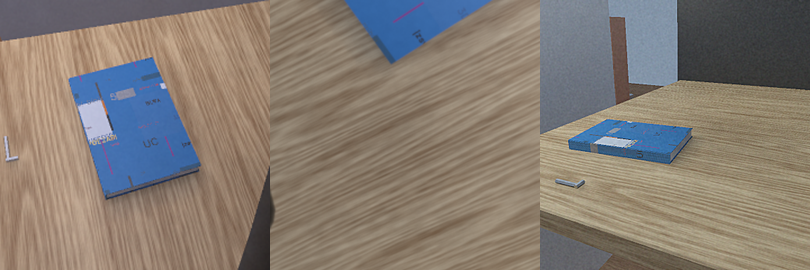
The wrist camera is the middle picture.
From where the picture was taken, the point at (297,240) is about 0.482 m away.
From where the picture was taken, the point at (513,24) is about 0.366 m away.
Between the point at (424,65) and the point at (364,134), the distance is 0.089 m.
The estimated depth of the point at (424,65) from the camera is 0.389 m.
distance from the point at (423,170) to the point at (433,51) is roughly 0.122 m
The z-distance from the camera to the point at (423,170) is 0.435 m.
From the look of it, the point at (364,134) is 0.423 m from the camera.
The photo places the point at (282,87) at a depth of 0.409 m.
